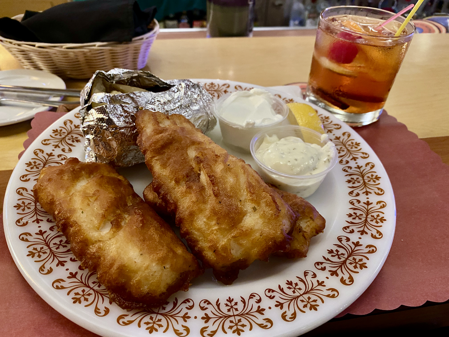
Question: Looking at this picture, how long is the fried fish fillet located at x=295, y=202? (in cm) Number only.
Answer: 12.1

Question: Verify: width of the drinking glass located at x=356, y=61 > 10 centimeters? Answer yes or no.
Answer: No

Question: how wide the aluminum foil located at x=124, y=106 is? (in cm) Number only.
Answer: 9.8

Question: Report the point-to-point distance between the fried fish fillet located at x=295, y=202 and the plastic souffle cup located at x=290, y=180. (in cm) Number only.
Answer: 2.8

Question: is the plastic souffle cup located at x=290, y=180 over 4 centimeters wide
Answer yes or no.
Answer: Yes

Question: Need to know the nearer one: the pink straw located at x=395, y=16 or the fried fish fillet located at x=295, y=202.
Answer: fried fish fillet

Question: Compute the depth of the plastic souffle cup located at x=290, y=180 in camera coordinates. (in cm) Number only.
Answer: 29.8

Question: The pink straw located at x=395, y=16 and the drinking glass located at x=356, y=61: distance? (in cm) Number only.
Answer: 4.8

